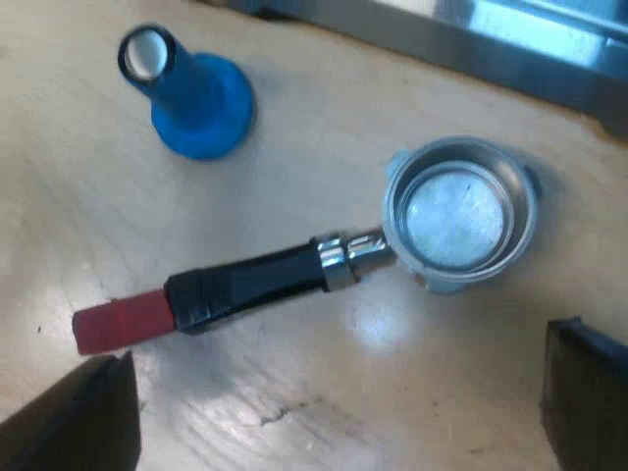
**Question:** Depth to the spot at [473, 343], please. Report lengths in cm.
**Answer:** I'd estimate 27.1 cm.

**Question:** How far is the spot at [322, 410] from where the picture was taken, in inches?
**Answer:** Approximately 11.0 in.

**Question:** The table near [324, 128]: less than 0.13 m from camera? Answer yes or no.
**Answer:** No

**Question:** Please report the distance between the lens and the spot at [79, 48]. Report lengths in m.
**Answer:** That's 0.315 m.

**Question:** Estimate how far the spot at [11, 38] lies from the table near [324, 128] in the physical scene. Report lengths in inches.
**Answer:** About 7.0 in apart.

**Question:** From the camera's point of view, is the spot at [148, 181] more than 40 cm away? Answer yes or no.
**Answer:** No

